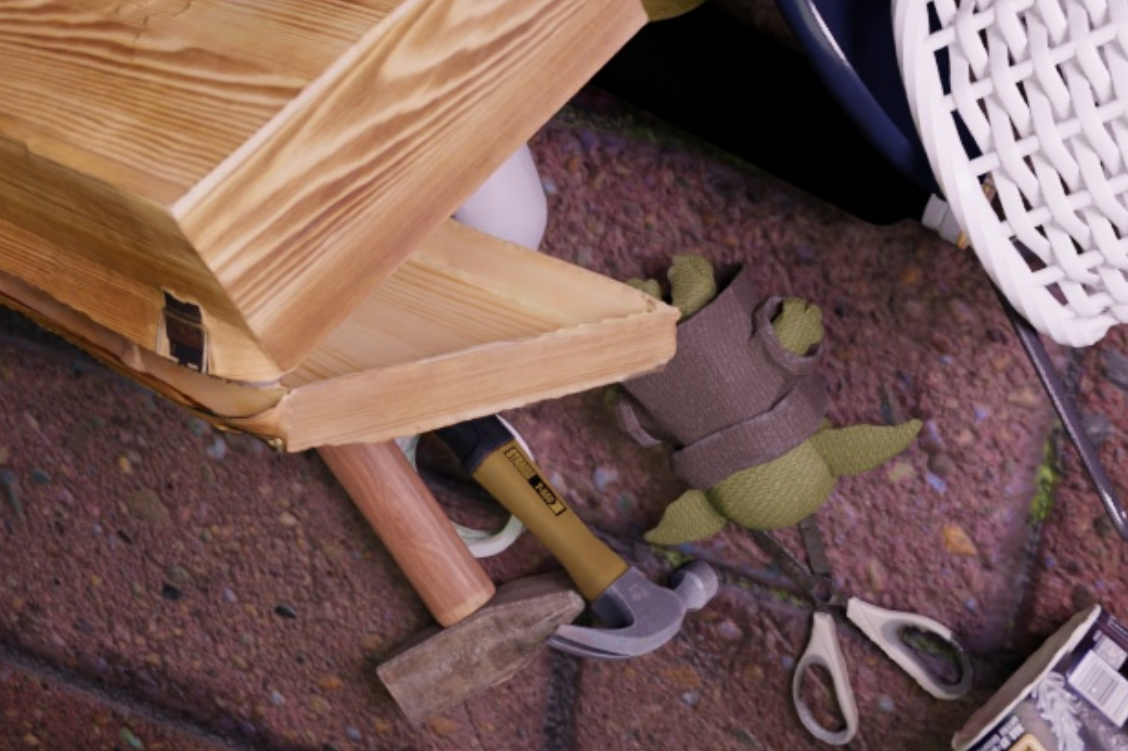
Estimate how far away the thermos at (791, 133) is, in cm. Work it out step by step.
Edge pixels: (610, 60), (948, 227)
Physical size parallel to the image plane ≈ 18.9 cm
Size in the image = √((948 - 610)² + (227 - 60)²) = 377 px
Focal length ≈ 1680 px
Depth = focal length · physical size / size in the image = 1680 · 18.9 / 377 = 84.2 cm
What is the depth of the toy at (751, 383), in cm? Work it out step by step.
Edge pixels: (620, 419), (921, 421)
Physical size parallel to the image plane ≈ 15.8 cm
Size in the image = √((921 - 620)² + (421 - 419)²) = 301 px
Depth = focal length · physical size / size in the image = 1680 · 15.8 / 301 = 88.2 cm
